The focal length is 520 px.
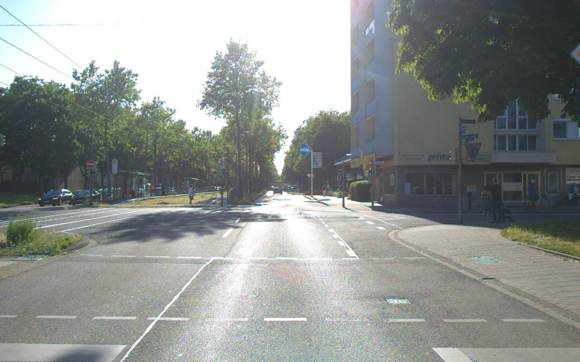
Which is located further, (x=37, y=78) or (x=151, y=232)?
(x=37, y=78)

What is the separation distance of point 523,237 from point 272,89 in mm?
39444

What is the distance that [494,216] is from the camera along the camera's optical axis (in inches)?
842

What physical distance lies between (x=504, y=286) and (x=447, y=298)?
4.60ft

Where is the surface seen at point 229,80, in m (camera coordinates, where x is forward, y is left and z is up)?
(47.67, 5.60, 8.85)

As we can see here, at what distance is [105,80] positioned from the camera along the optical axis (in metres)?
45.2

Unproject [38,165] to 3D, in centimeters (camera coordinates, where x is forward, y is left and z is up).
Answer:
(6384, 3110, 185)

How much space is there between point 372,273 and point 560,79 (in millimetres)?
14208

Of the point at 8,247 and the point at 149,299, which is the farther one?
the point at 8,247

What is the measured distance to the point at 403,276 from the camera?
28.8ft

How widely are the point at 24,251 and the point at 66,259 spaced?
5.30ft

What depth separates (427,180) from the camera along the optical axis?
47781mm

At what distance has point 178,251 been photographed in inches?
465

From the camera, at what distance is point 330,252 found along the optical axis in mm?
12081

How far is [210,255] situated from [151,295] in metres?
4.02

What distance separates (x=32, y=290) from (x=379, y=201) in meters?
39.6

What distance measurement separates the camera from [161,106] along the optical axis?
6172cm

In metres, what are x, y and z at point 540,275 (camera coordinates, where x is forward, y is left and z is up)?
(8.53, -4.16, -1.49)

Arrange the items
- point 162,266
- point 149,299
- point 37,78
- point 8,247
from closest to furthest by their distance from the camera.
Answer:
point 149,299, point 162,266, point 8,247, point 37,78

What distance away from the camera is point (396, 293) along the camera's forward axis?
7427mm

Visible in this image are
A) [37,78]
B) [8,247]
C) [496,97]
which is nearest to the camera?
[8,247]

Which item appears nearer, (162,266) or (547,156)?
(162,266)

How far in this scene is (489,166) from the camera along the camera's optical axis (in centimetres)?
4054
